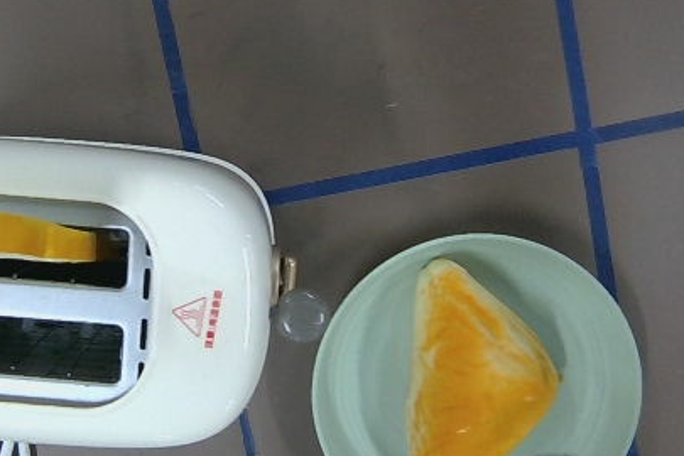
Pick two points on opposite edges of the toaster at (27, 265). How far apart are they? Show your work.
Actual size ≈ 13.2 cm
Edges: (15, 438), (36, 138)
Apparent size = √((36 - 15)² + (438 - 138)²) = 301 px
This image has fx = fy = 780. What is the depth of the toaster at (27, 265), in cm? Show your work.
Distance from the camera = focal length × actual size / apparent size = 780 × 13.2 / 301 = 34.2 cm
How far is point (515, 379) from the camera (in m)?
0.45
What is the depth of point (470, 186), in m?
0.49
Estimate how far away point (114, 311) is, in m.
0.34
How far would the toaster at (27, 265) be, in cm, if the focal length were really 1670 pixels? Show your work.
Distance from the camera = focal length × actual size / apparent size = 1670 × 13.2 / 301 = 73.2 cm
